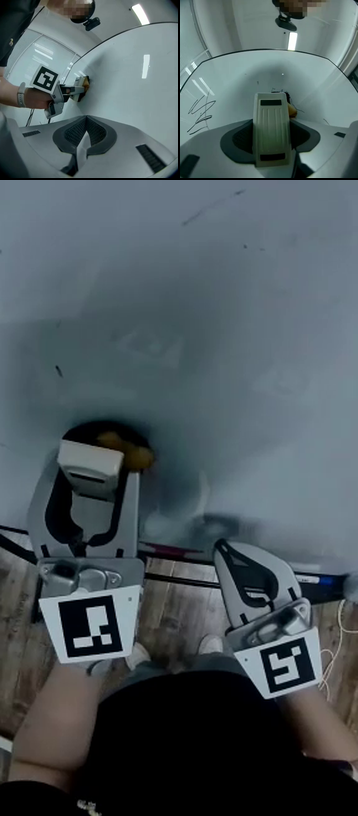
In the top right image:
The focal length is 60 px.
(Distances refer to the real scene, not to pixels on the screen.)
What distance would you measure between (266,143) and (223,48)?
1.837 m

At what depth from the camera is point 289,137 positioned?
63 millimetres

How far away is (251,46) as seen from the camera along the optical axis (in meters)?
1.489

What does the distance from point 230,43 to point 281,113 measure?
2.176 metres

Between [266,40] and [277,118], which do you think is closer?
[277,118]

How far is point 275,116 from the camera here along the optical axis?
0.076m

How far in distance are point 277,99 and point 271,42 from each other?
1.928 m

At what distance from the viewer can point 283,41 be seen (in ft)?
4.691

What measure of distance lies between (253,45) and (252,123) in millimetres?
1979

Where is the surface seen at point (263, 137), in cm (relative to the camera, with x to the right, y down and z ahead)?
(-0.7, 6.3, 6.3)

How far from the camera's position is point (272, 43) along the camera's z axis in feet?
4.864

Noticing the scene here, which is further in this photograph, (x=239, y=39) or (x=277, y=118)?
(x=239, y=39)

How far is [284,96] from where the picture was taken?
91 mm

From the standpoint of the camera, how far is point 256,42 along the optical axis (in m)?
1.429

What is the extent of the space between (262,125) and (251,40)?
1.983 meters

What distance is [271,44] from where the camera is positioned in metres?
1.515

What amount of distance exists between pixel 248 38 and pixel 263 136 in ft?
6.594

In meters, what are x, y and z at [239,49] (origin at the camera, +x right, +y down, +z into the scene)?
(-0.876, -1.206, 1.498)

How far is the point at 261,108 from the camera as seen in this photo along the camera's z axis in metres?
0.081

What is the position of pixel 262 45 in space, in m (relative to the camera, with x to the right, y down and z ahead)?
(-0.201, -1.268, 1.513)
